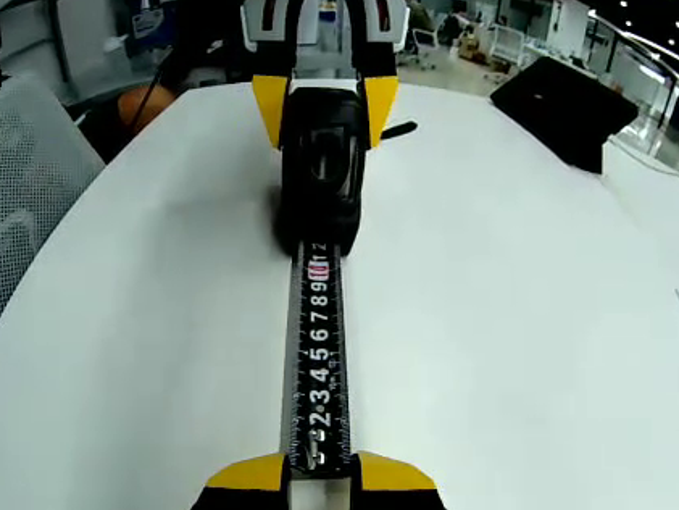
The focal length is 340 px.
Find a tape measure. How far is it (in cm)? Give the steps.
Location: (315, 344)
Edges: (289, 359), (345, 359)
Size in pixels = 345 - 289 = 56 px
Physical size ≈ 2.4 cm
Distance = focal length × physical size / size in pixels = 340 × 2.4 / 56 = 14.6 cm
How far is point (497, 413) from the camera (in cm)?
14.0
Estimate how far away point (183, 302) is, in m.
0.180
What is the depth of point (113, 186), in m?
0.267
